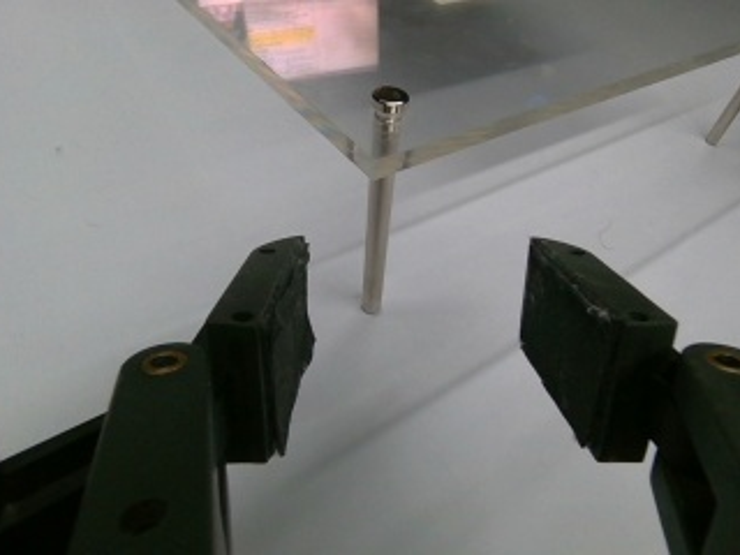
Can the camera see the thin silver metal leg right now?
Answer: Yes
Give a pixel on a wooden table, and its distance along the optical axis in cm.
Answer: Wooden table not visible
